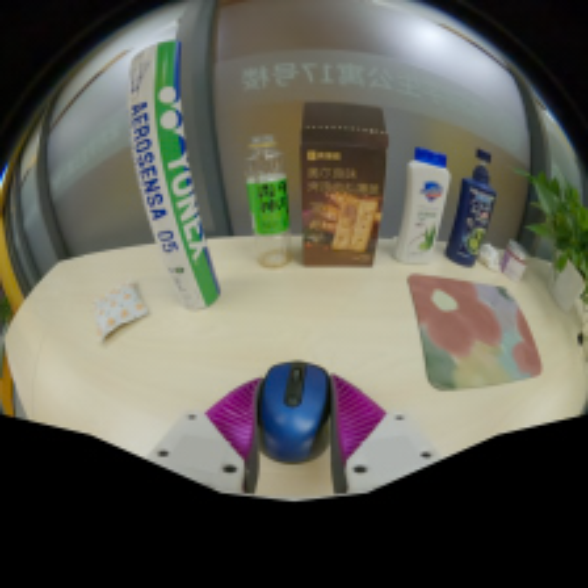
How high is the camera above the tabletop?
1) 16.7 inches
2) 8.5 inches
2
